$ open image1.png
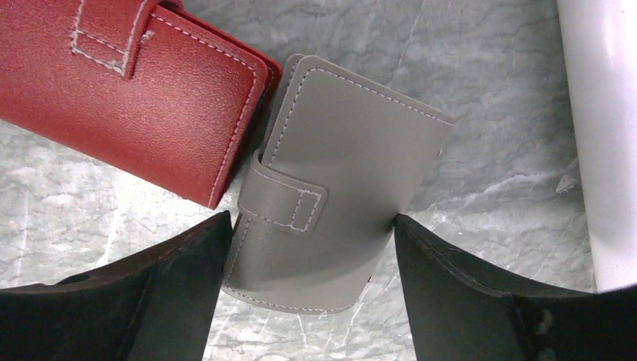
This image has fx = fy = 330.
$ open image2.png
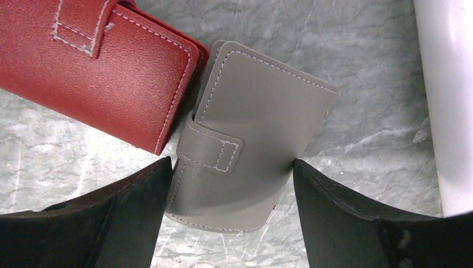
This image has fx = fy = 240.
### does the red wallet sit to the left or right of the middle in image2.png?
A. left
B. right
A

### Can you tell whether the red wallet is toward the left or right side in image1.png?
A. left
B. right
A

